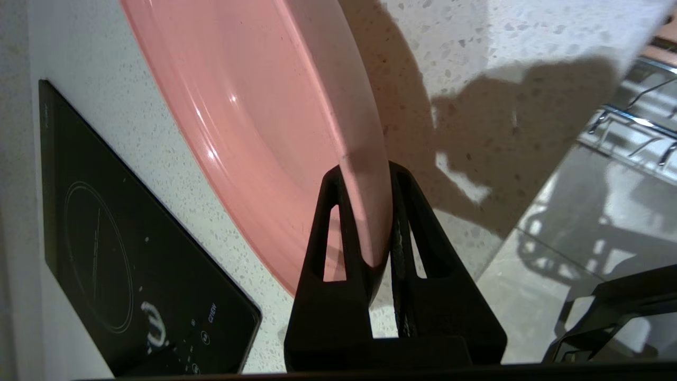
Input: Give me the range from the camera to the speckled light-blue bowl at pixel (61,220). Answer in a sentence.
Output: The camera can't see the speckled light-blue bowl from here.
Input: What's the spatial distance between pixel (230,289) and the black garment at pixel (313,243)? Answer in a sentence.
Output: I don't see any black garment in this image.
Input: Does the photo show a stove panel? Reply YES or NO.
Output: YES
